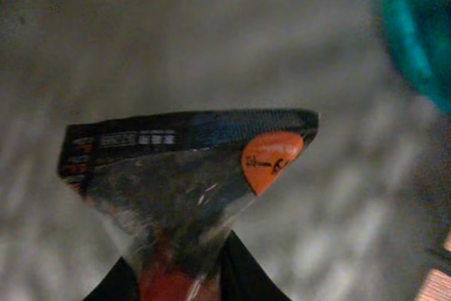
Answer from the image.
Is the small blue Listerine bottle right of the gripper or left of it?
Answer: right
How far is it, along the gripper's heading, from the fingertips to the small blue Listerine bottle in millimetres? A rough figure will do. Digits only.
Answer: 56
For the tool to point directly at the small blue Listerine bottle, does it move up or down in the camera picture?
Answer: up
